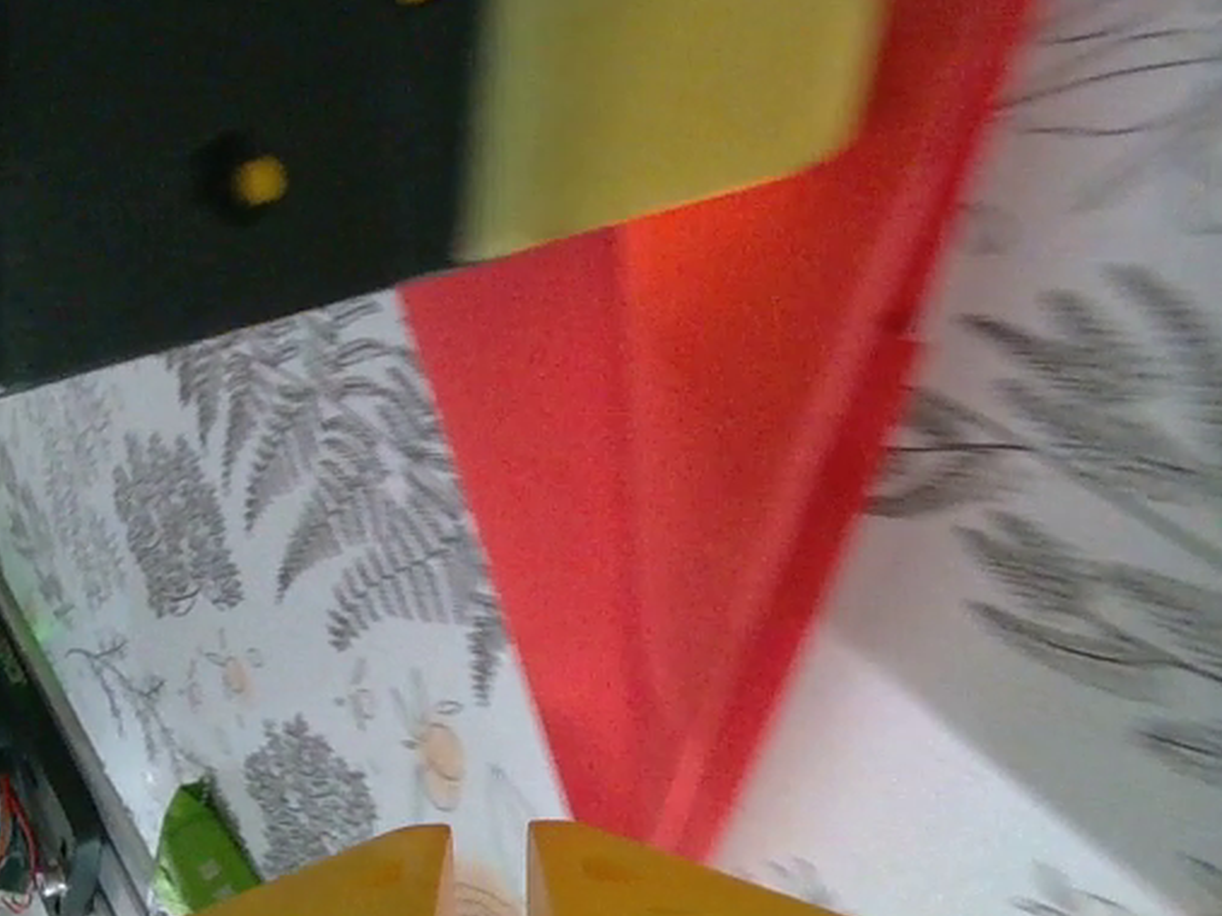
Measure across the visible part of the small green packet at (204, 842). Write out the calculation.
Physical size ≈ 2.0 cm
Endpoints: (158, 866), (231, 829)
Size in pixels = √((231 - 158)² + (866 - 829)²) = 82 px
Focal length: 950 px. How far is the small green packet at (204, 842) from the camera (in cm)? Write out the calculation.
Depth = focal length × physical size / size in pixels = 950 × 2.0 / 82 = 23.2 cm
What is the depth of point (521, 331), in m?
0.140
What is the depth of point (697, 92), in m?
0.067
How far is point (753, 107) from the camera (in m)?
0.071
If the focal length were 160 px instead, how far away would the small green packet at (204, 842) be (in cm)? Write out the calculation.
Depth = focal length × physical size / size in pixels = 160 × 2.0 / 82 = 3.9 cm
